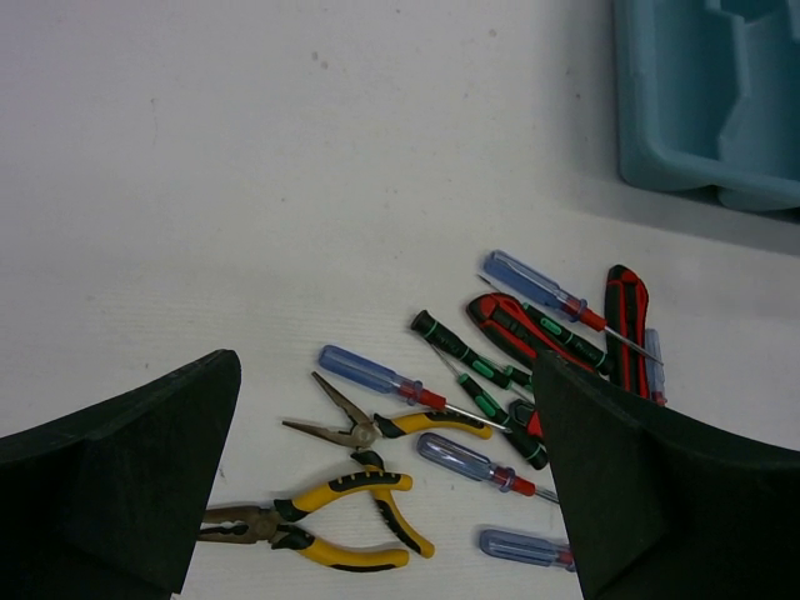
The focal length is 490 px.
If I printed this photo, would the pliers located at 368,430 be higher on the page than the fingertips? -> no
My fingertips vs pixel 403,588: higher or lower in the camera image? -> higher
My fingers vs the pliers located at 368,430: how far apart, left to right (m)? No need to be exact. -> 0.02 m left
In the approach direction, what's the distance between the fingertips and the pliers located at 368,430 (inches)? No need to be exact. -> 3 in
